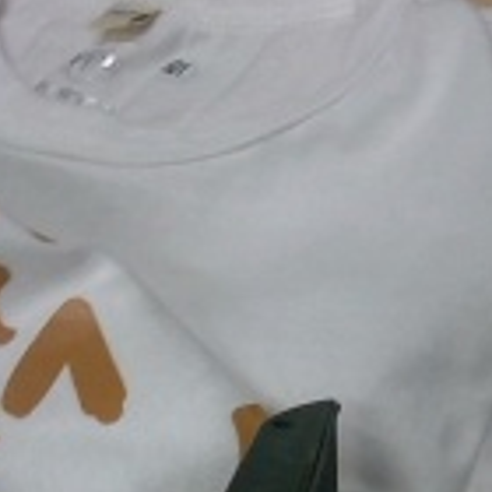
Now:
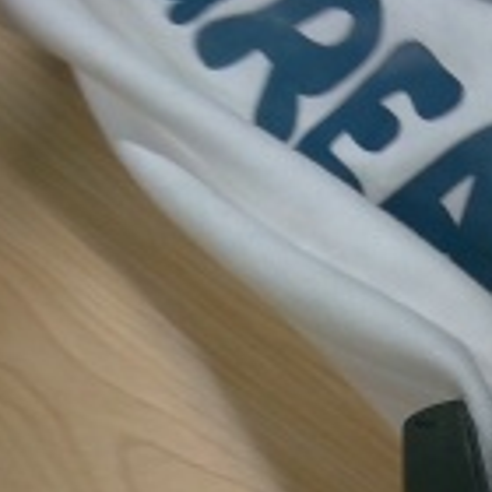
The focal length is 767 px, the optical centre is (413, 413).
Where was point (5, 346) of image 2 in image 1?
out of view
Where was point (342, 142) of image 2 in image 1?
out of view
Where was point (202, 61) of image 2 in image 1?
out of view
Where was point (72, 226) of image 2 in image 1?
out of view
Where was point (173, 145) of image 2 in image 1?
out of view
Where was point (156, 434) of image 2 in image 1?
out of view
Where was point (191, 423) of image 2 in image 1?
out of view
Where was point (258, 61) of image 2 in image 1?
out of view
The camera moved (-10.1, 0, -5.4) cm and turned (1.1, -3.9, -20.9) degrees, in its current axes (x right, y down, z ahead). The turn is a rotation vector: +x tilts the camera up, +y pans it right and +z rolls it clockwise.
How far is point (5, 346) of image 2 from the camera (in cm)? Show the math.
Same point in image 1: out of view, so can't triangulate
Depth ≈ 19.5 cm
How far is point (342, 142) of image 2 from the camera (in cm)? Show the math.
Same point in image 1: out of view, so can't triangulate
Depth ≈ 16.2 cm
